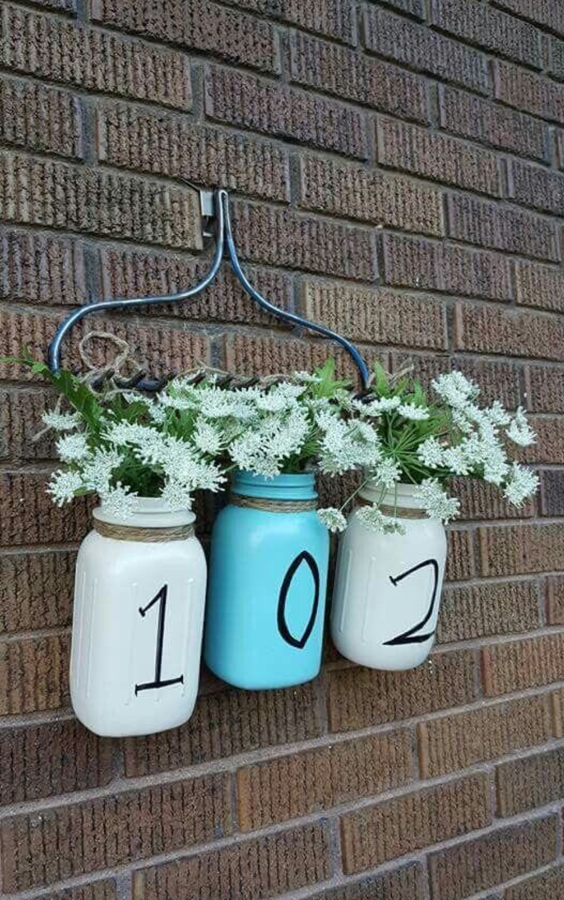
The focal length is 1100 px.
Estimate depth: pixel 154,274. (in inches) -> 35.8
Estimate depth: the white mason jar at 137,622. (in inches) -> 30.4
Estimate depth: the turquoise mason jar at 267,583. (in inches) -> 32.5
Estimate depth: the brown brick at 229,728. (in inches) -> 36.2
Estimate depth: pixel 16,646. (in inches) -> 33.2
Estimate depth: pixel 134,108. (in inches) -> 35.7
